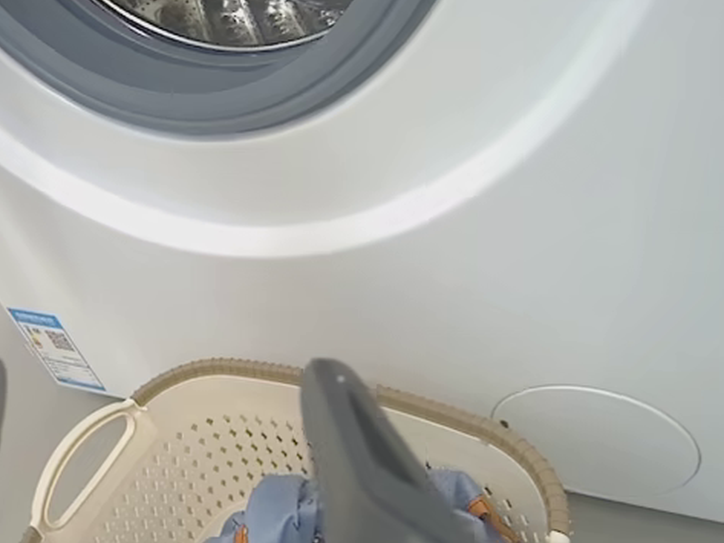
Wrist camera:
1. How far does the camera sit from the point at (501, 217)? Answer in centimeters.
37.6
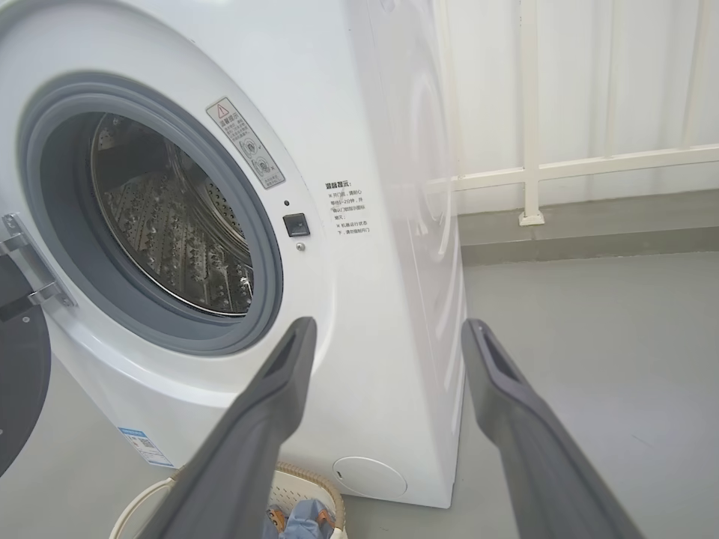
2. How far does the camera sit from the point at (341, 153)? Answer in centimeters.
27.0
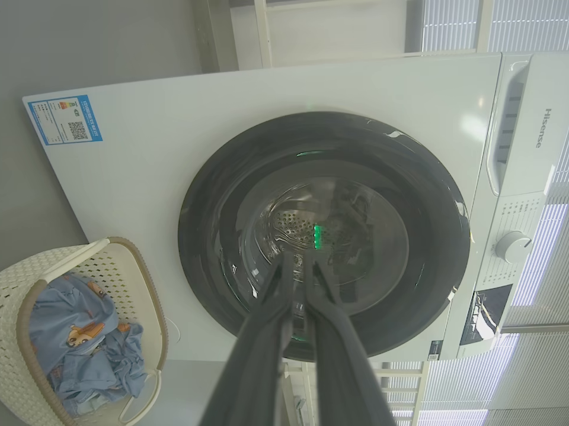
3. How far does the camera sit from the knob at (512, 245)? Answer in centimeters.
43.3
